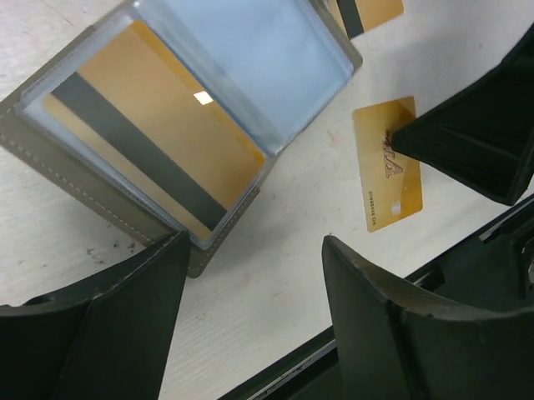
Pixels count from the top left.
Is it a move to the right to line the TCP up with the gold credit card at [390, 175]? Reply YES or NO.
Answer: YES.
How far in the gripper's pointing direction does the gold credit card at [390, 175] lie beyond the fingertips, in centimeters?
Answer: It's 7.9 centimeters.
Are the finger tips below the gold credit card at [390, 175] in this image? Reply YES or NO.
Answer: YES.
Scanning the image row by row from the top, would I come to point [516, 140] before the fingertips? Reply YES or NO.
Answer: YES.
